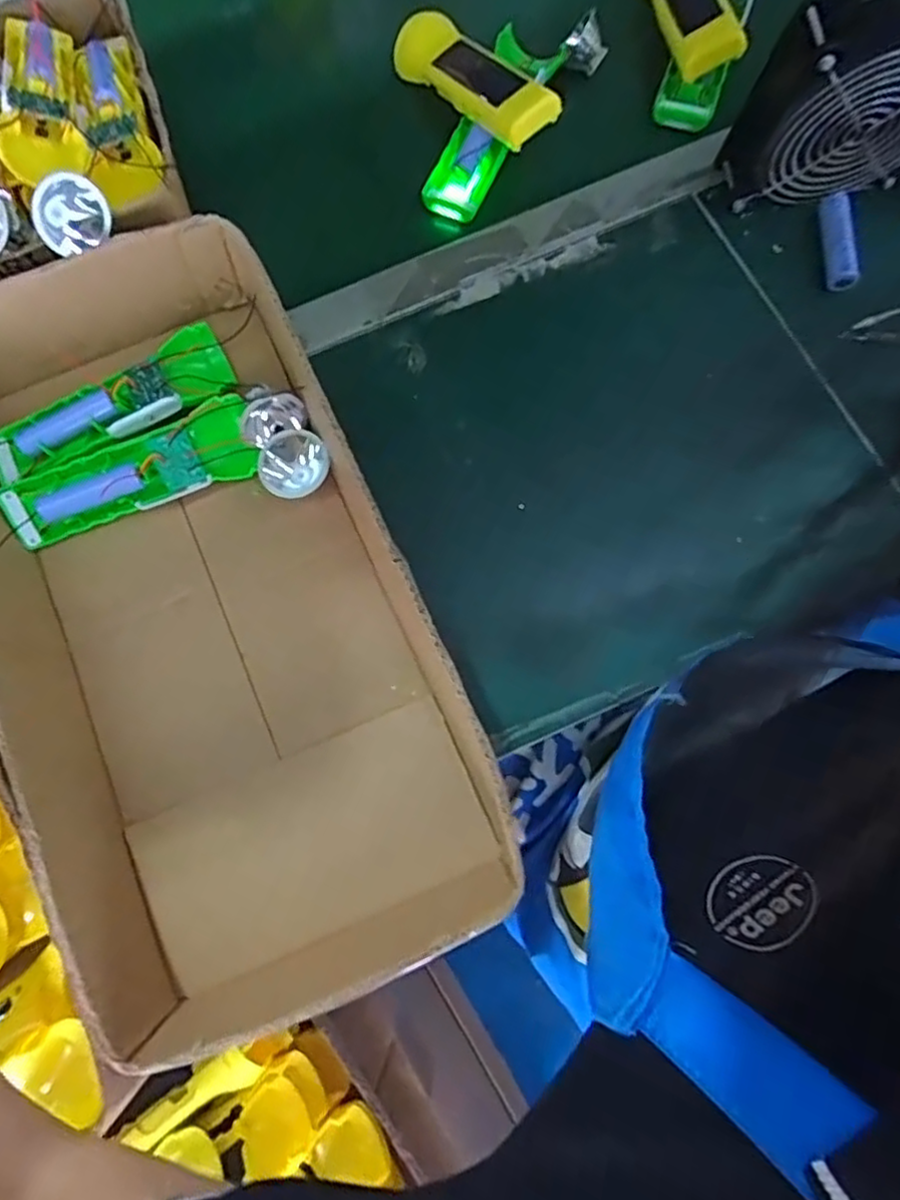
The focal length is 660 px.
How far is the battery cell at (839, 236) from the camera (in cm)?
45.2
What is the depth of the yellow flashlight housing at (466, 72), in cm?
47.9
